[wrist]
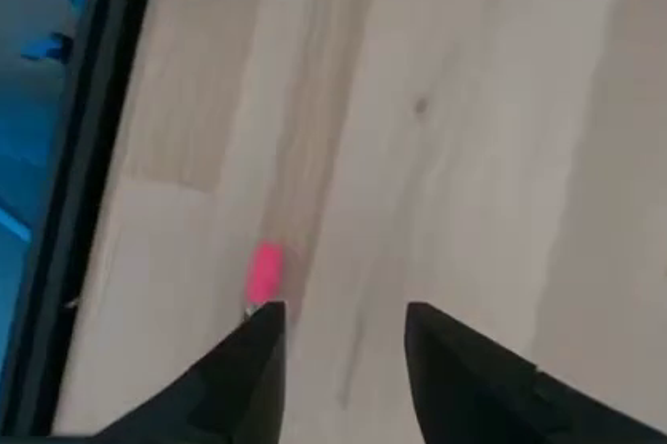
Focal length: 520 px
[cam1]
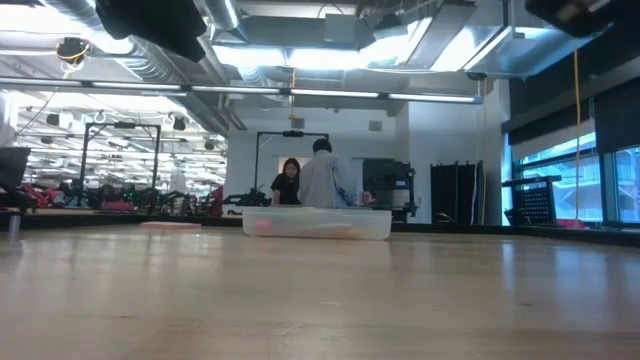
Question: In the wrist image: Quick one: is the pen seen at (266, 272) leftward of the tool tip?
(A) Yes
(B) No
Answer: A

